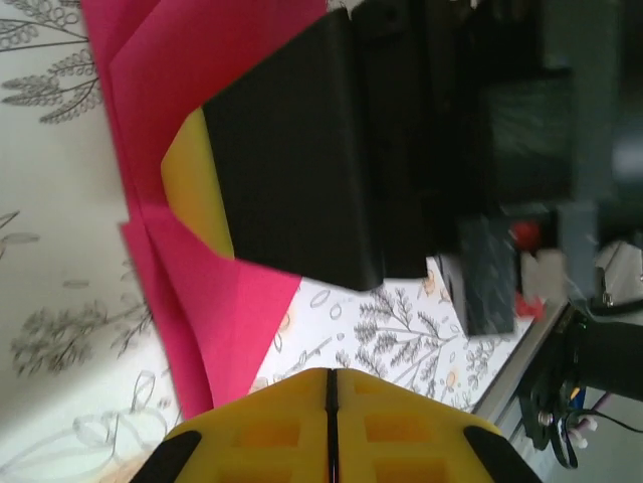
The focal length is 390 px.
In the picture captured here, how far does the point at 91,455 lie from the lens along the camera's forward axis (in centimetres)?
11.0

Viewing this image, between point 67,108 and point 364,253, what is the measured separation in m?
0.09

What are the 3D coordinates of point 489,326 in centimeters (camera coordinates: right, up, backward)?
(3.0, -1.5, -7.1)

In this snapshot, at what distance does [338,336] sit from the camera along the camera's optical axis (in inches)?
6.78

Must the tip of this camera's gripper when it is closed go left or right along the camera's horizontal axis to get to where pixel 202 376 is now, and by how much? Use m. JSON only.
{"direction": "left", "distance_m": 0.042}

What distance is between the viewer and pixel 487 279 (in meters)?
0.07

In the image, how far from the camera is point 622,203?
0.08m

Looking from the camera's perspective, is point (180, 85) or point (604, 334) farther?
point (604, 334)

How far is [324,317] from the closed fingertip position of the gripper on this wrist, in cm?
7.3

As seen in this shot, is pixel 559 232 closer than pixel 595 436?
Yes

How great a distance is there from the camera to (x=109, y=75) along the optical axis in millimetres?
108

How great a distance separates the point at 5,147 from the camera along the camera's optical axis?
0.10 meters

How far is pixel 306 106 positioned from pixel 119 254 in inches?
2.83

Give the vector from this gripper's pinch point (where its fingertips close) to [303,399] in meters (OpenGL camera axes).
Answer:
(-0.006, 0.005, 0.020)

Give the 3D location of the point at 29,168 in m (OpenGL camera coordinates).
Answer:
(-0.075, 0.019, -0.098)

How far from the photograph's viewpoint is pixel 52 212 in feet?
0.33

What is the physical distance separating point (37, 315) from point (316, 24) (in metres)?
0.10

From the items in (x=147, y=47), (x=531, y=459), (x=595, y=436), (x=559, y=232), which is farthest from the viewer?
(x=595, y=436)

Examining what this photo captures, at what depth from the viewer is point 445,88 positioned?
0.08m

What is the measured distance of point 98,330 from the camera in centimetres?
11.0

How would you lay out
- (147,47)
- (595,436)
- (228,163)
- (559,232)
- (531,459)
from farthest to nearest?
1. (595,436)
2. (531,459)
3. (147,47)
4. (228,163)
5. (559,232)

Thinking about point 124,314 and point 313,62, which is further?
point 124,314

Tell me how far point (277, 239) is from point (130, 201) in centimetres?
5.3

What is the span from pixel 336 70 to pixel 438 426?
0.222ft

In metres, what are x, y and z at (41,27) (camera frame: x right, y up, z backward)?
(-0.072, 0.054, -0.098)

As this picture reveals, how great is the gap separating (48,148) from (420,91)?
94mm

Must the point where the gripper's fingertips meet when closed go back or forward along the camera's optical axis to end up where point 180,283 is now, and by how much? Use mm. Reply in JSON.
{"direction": "forward", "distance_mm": 29}
